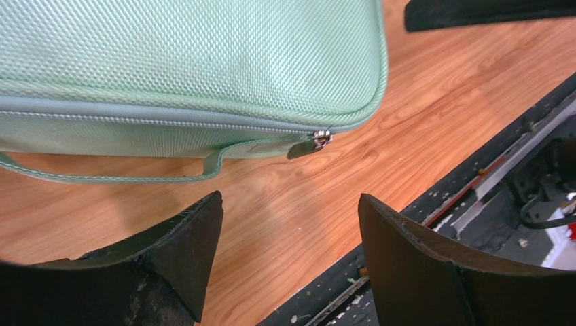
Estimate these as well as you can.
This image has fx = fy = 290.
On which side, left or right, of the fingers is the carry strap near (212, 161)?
left
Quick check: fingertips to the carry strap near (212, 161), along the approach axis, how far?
35mm
